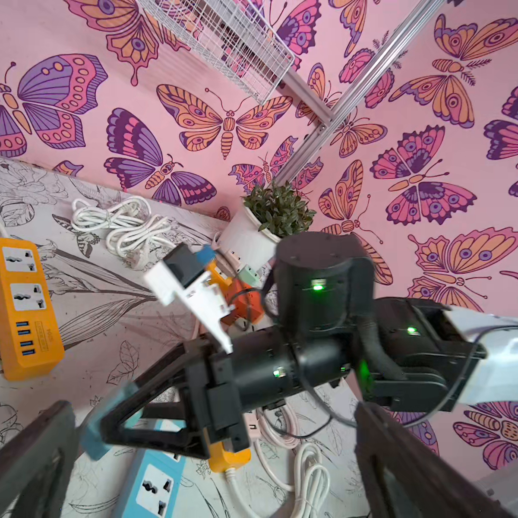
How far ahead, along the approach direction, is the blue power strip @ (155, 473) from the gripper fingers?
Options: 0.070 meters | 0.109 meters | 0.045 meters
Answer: 0.109 meters
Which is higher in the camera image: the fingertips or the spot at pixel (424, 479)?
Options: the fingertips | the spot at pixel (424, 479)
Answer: the fingertips
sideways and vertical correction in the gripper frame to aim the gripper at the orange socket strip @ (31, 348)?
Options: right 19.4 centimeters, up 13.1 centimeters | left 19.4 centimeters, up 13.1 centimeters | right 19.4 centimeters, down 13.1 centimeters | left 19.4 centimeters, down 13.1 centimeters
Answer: left 19.4 centimeters, down 13.1 centimeters
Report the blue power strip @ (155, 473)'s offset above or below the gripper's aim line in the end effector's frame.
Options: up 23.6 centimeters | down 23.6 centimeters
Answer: down 23.6 centimeters
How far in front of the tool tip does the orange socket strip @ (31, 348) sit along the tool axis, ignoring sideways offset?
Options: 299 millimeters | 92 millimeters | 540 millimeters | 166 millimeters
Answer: 166 millimeters
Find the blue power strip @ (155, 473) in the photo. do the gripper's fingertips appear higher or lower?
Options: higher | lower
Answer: higher
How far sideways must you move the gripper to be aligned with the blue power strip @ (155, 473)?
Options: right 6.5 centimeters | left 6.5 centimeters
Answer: left 6.5 centimeters
